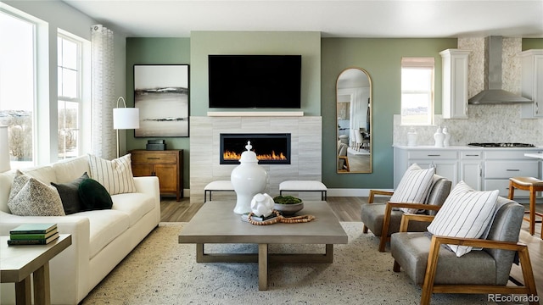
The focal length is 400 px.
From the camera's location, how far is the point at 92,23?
5.42 metres

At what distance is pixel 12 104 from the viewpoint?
4.03 metres

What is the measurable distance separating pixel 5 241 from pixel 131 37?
16.2ft

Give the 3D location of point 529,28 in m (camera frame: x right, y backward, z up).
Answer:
(3.80, -5.95, 1.83)

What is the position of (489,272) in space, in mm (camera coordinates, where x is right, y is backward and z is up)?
(1377, -2561, -760)

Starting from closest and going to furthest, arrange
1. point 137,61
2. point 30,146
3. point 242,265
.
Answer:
point 242,265, point 30,146, point 137,61

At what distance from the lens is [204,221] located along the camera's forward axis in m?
3.21

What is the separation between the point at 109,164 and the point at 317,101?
3.18 meters

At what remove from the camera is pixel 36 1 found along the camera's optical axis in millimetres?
4137

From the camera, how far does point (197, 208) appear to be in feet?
18.8

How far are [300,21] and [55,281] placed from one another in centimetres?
431

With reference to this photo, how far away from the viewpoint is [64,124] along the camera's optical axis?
5008mm

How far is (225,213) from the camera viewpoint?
3.49m

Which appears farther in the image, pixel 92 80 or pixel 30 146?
pixel 92 80

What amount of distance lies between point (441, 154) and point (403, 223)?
3.35 metres

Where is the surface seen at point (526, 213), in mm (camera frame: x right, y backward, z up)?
(3305, -5246, -797)

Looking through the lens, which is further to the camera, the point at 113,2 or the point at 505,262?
the point at 113,2

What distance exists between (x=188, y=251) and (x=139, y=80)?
12.4ft

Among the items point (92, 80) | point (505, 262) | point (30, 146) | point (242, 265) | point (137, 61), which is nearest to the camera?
point (505, 262)

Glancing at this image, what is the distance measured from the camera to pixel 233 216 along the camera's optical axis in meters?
3.39

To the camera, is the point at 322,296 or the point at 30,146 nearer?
the point at 322,296

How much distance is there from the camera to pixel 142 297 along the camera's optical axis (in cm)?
275

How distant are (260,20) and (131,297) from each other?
3.97 m
